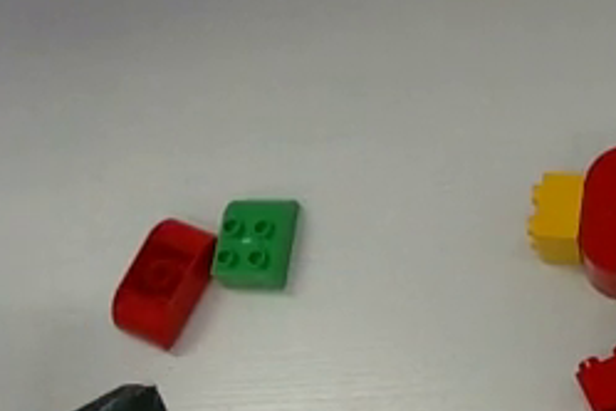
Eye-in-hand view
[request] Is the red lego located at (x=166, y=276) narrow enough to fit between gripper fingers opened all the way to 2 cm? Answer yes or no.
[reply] no
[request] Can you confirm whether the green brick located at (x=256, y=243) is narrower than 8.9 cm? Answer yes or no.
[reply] yes
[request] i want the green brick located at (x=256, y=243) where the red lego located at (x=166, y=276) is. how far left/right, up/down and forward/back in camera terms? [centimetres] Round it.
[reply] 4 cm left; 2 cm down; 0 cm back
